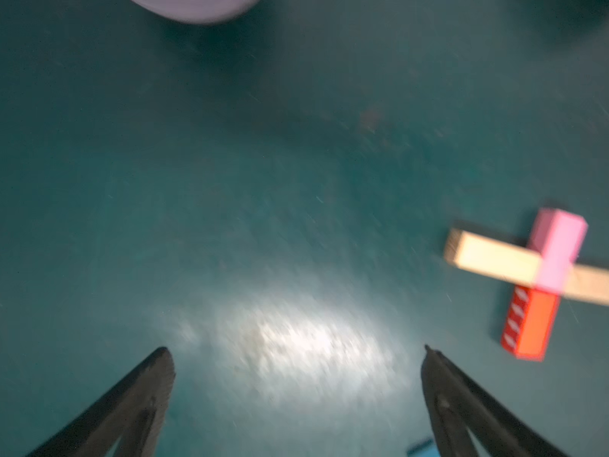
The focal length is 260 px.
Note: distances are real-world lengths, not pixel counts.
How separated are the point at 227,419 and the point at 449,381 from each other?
0.643ft

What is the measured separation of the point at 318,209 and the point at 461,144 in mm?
123

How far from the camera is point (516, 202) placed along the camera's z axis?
219 mm

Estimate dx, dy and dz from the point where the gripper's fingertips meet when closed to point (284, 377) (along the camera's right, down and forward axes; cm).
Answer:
(-1.4, 6.6, 11.5)

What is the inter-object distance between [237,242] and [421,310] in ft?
0.532

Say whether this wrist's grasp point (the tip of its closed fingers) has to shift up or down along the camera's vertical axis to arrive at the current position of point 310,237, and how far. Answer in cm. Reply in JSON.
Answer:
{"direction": "up", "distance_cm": 4.2}

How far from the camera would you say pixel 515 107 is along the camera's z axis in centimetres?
20.6

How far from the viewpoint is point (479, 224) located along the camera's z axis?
0.217 m

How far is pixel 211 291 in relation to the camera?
192mm

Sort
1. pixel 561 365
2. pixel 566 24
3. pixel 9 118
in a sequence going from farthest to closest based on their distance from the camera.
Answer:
pixel 561 365, pixel 566 24, pixel 9 118

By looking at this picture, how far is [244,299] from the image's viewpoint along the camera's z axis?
7.75 inches

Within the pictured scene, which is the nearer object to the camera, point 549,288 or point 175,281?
point 175,281

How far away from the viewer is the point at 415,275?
0.705 feet

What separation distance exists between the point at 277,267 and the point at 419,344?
14.0 cm

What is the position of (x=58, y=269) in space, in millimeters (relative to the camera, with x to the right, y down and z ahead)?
(-172, 27, 174)

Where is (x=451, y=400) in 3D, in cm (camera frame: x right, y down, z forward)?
(4.5, 4.9, 8.0)

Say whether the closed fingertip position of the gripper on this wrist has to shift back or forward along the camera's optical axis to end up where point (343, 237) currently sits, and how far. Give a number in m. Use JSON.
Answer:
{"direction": "forward", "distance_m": 0.105}

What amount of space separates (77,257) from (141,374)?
0.483ft

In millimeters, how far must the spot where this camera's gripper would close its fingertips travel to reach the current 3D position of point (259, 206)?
116

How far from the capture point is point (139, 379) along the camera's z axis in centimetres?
7.7

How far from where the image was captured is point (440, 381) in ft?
0.284

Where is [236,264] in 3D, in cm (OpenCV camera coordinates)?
(-5.2, 2.5, 19.2)

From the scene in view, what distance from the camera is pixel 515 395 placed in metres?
0.248

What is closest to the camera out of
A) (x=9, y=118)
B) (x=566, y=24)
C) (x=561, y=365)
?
(x=9, y=118)

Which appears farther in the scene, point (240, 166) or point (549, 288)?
point (549, 288)

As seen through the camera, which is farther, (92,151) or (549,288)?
(549,288)

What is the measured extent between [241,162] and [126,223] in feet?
0.296
